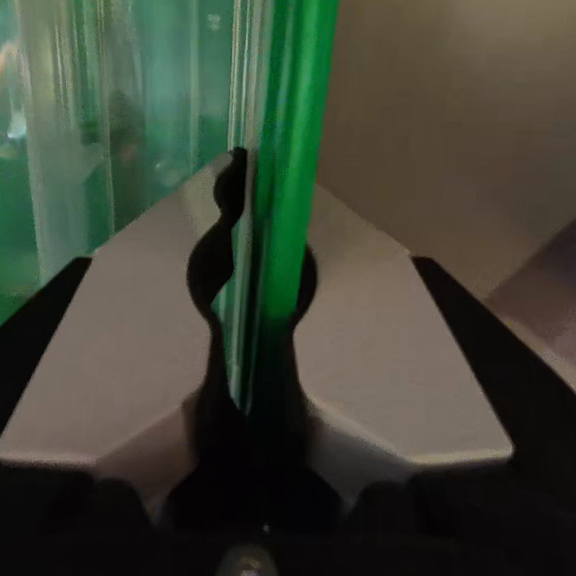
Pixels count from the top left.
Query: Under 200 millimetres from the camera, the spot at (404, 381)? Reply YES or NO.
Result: YES
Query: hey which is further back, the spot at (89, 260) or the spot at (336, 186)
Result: spot at (336, 186)
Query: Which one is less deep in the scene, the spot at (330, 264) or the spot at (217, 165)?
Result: spot at (330, 264)
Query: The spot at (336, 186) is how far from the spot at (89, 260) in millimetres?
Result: 114
